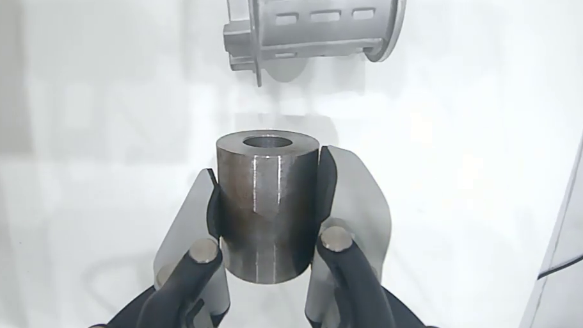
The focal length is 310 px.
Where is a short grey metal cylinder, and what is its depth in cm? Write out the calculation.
Position in the image: (267, 171)
Edges: (221, 206), (314, 206)
Apparent size = 314 - 221 = 93 px
Actual size ≈ 3.2 cm
Depth = focal length × actual size / apparent size = 310 × 3.2 / 93 = 10.7 cm
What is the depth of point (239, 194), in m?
0.10
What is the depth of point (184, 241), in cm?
9.2
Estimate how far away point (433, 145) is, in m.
0.16
